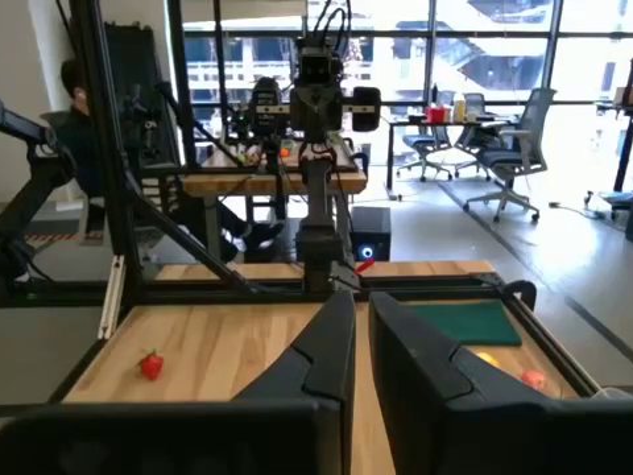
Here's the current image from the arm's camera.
Q1. am i right that the spot at pixel (588, 285) is further from camera than the spot at pixel (454, 280)
Answer in JSON.
A1. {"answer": true}

Q2. Seen from the camera, which is farther off, the spot at pixel (367, 49) or the spot at pixel (542, 326)? Answer in JSON.
A2. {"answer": "spot at pixel (367, 49)"}

Q3. what depth is the spot at pixel (331, 82) at
Give it in inches. A rough figure will do. Answer in JSON.
A3. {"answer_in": 24}

Q4. Which is the far one, the spot at pixel (493, 296) or the spot at pixel (170, 157)? Answer in JSON.
A4. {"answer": "spot at pixel (170, 157)"}

Q5. Calculate the distance from the spot at pixel (454, 280) to the spot at pixel (493, 296). Give it in inches. A rough figure will do. Answer in JSON.
A5. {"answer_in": 3}

